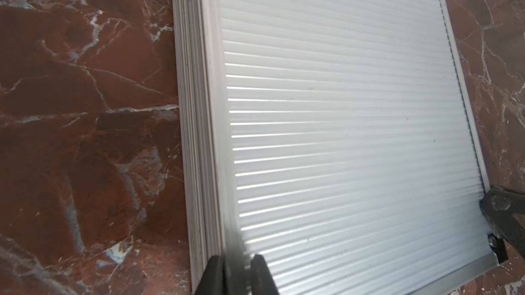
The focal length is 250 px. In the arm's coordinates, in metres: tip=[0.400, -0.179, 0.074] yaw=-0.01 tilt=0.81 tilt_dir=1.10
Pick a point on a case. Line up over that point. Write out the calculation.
Case: pixel (336, 123)
Going straight down, the gripper lands at: (236, 269)
Error right in the picture ≈ 0.057 m
Error up in the picture ≈ 0.059 m
Picture right, in the arm's axes = (cos(yaw), sin(yaw)) = (cos(-0.01), sin(-0.01)) = (1.000, -0.010)
Picture up, in the arm's axes = (-sin(yaw), cos(yaw)) = (0.010, 1.000)
Move = error right × picture right + error up × picture up = 0.057 × (1.000, -0.010) + 0.059 × (0.010, 1.000) = (0.058, 0.058) m
Goal = tip + move = (0.400, -0.179) + (0.058, 0.058) = (0.458, -0.121) m
Distance to move = √(0.058² + 0.058²) = 0.082 m
Lined up to begin with (within 0.02 m)? 0.082 ≥ 0.02, so no
